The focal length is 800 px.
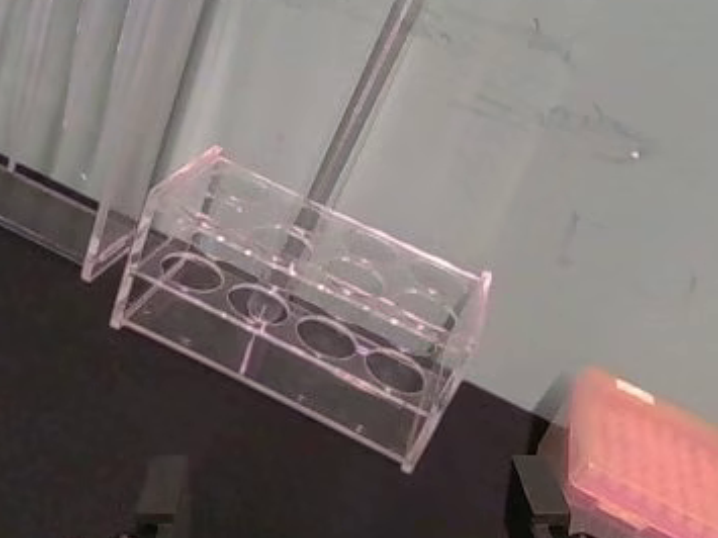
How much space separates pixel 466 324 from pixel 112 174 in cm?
21.4

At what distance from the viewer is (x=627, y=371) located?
0.420 m

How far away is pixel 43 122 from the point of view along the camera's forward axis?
440 millimetres

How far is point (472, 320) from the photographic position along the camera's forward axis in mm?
383

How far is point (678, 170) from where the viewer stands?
37.2cm

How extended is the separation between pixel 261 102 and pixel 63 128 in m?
0.120

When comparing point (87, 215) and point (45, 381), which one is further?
point (87, 215)

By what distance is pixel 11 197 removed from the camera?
0.415 m

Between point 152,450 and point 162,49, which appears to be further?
point 162,49

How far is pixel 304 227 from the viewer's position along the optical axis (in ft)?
1.372

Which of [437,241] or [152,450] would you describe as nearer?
[152,450]

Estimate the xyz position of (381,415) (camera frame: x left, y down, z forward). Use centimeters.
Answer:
(-1.0, 6.9, 38.1)

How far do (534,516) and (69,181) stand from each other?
0.374 meters

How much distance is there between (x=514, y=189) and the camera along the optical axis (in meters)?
0.395

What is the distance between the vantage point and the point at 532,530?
0.151 m

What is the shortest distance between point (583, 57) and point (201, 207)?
204mm

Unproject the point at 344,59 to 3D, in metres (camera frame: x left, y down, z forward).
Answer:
(0.007, -0.104, 0.389)

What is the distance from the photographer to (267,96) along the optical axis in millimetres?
407

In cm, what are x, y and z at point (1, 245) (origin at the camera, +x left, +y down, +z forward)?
(17.6, -1.1, 38.1)

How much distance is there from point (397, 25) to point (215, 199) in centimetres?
13.1

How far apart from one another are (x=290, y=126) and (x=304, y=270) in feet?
0.248
